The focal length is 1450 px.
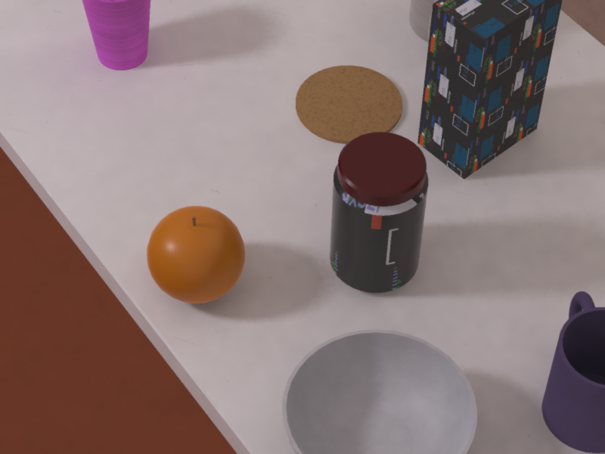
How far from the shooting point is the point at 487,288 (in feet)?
3.97

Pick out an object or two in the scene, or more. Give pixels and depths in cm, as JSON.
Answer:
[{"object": "box", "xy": [485, 77], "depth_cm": 119.9}, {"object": "mug", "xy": [570, 390], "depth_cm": 106.6}]

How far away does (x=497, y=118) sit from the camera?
1.26 m

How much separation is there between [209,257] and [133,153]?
0.20 meters

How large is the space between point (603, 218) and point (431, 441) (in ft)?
0.93

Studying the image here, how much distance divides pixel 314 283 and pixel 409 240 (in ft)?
0.32

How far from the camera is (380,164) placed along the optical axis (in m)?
1.13

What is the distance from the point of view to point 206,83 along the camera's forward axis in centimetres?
136.1

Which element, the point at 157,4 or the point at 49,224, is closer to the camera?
the point at 157,4

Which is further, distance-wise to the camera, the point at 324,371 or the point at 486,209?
the point at 486,209

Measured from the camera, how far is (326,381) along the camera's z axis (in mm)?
1121

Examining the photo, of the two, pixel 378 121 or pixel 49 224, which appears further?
pixel 49 224

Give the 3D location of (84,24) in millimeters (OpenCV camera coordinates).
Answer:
(-212, -197, 1411)

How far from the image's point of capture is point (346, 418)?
1.12m

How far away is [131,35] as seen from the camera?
1336 mm

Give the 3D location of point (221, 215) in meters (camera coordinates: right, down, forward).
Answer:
(-0.065, -0.009, 1.172)

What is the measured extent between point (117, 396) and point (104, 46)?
797mm

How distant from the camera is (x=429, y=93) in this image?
49.60 inches
